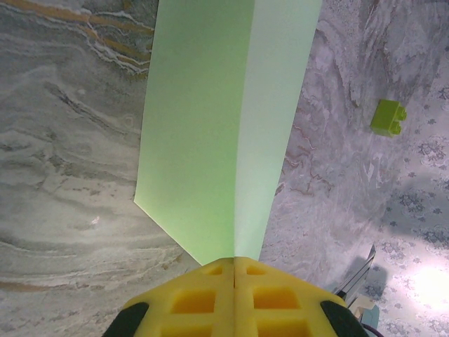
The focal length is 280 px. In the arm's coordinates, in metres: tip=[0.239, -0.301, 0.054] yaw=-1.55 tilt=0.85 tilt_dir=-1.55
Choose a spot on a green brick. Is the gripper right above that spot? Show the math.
Green brick: pixel (387, 117)
Spot straight below the gripper: (161, 224)
Gap right in the image ~ 0.270 m
Gap up in the image ~ -0.006 m (as if seen from straight overhead; perspective puts the point's pixel above the landing spot)
Image right, in the arm's axes = (cos(yaw), sin(yaw)) = (cos(-1.55), sin(-1.55)) = (0.021, -1.000)
Image up, in the arm's axes = (-sin(yaw), cos(yaw)) = (1.000, 0.021)
Move = gap right * image right + gap up * image up = 0.270 * (0.021, -1.000) + (-0.006) * (1.000, 0.021) = (0.000, -0.270) m
Target = tip + move = (0.239, -0.301) + (0.000, -0.270) = (0.239, -0.571) m
Length of the move = sqrt(0.000**2 + (-0.270)**2) = 0.270 m
Lined up (within 0.02 m)? 0.270 >= 0.02, so no
